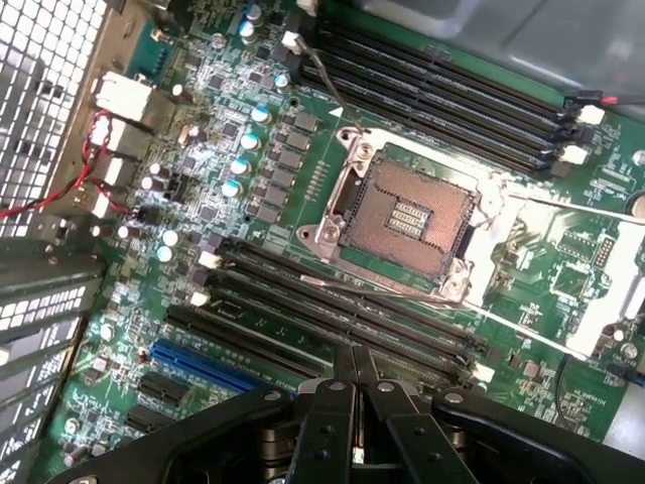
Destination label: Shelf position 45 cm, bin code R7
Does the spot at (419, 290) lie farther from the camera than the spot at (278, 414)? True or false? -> true
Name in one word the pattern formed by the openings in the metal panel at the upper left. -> Grid
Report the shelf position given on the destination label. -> The shelf position is 45 cm.
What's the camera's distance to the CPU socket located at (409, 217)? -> about 0.209 metres
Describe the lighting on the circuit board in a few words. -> Bright, with some glare
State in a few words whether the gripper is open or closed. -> Closed or nearly closed
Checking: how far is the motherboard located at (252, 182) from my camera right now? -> about 0.213 metres
